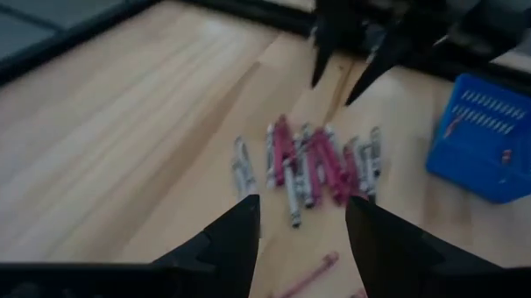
Estimate the left/right move needed to align the gripper with the blue basket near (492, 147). Measure in cm. Reply in plain English.

Roughly 27.1 cm to the right.

How much more must the gripper move forward for its fingers to be level with the blue basket (cm)? Reply in plain English.

Roughly 26.1 cm.

